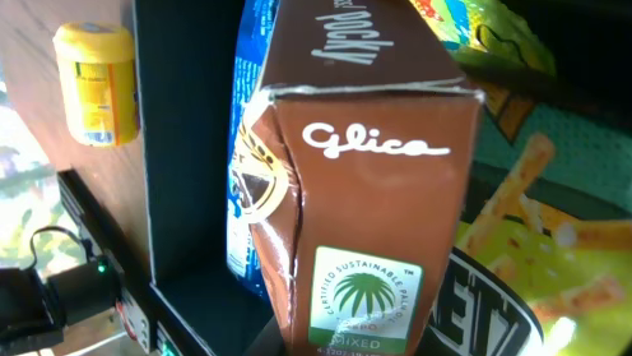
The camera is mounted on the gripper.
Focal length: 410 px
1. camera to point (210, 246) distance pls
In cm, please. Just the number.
27.1
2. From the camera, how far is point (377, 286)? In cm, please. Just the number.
6.2
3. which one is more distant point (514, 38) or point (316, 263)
point (514, 38)
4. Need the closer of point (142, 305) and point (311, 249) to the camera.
point (311, 249)
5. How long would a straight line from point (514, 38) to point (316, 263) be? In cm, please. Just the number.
11.7
